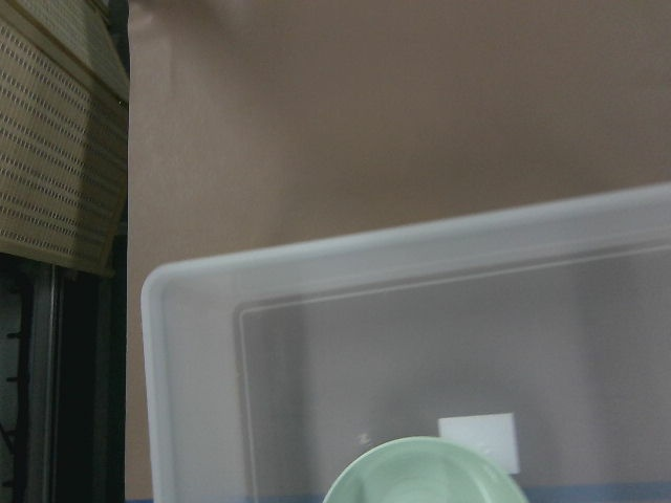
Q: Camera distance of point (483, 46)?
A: about 34.3 centimetres
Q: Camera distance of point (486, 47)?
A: about 34.3 centimetres
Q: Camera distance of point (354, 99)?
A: about 34.8 centimetres
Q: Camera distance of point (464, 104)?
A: about 33.8 centimetres
